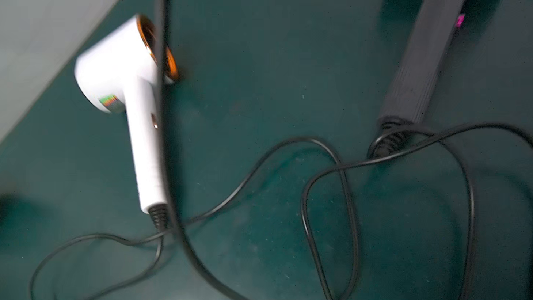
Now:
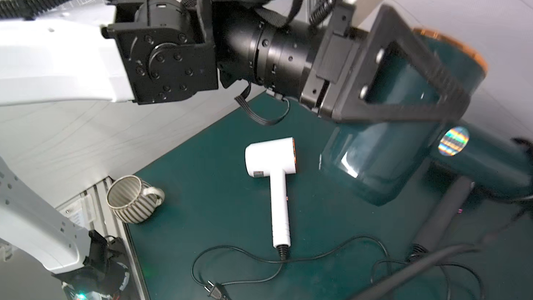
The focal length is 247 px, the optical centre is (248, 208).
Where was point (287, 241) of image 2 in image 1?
[160, 197]
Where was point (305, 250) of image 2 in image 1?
[202, 202]
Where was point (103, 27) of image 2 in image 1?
moved
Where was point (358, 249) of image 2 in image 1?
[286, 168]
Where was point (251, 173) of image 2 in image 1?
[99, 105]
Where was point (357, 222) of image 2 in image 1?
[280, 122]
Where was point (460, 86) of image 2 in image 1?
moved
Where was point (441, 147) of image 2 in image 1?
moved
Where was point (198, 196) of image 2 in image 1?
[53, 172]
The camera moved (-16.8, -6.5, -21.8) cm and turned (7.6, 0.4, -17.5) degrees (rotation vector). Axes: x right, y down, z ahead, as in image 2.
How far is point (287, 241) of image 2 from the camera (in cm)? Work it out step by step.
Match in image 1: (160, 197)
Lens distortion: small
With the camera's turn undone = (160, 197) rotated by (-7.6, -0.4, 17.5) degrees = (161, 203)
Shift in x = 161 - 287 = -126 px
Pixels from centre = 161 - 248 = -87 px
Depth = (focal length * move right - pixels from centre * move ahead) / shift = (247 * (-16.8) - (-87) * (-21.8)) / (-126) = (-4149.6 - 1896.6) / (-126) = -6046.2 / (-126) = 48.0 cm
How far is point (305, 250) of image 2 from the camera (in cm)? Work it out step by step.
Match in image 1: (202, 202)
Lens distortion: small
With the camera's turn undone = (202, 202) rotated by (-7.6, -0.4, 17.5) degrees = (199, 220)
Shift in x = 199 - 305 = -106 px
Pixels from centre = 199 - 248 = -49 px
Depth = (focal length * move right - pixels from centre * move ahead) / shift = (247 * (-16.8) - (-49) * (-21.8)) / (-106) = (-4149.6 - 1068.2) / (-106) = -5217.8 / (-106) = 49.2 cm
